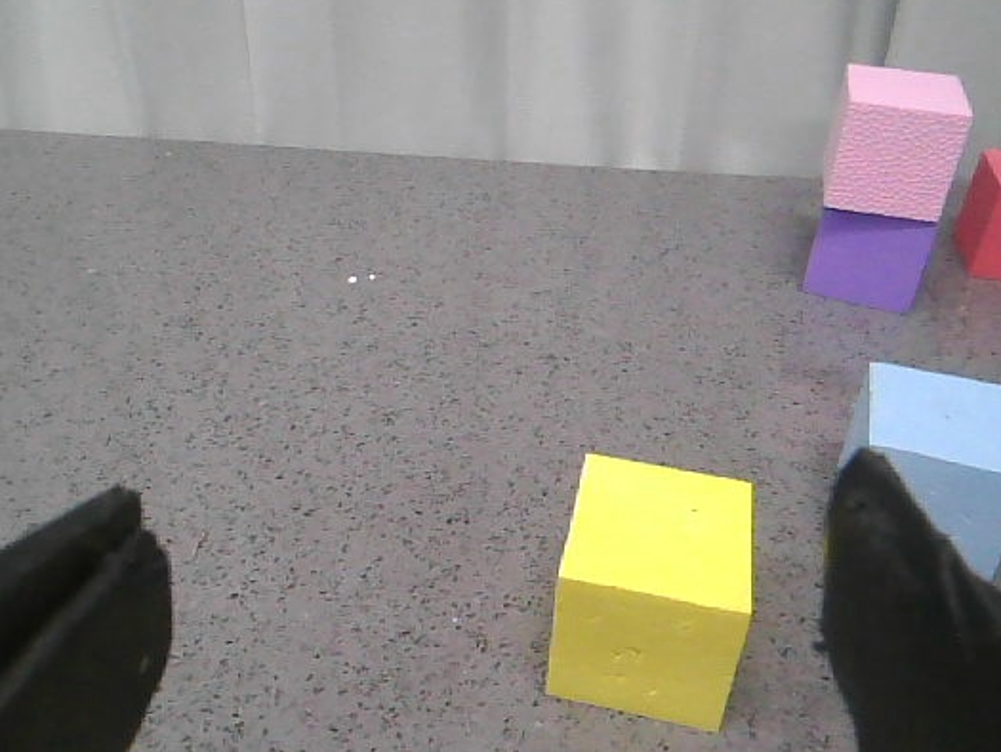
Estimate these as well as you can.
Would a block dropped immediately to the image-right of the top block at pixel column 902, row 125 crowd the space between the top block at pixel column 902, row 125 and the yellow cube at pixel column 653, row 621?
no

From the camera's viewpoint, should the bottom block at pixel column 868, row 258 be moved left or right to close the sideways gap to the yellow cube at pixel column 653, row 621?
left

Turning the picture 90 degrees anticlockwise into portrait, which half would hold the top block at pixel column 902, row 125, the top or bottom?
top

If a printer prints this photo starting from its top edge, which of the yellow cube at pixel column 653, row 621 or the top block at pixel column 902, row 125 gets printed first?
the top block

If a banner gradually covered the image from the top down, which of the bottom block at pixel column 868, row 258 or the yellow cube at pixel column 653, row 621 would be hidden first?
the bottom block

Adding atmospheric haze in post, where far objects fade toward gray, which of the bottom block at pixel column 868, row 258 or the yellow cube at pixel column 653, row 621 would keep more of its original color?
the yellow cube

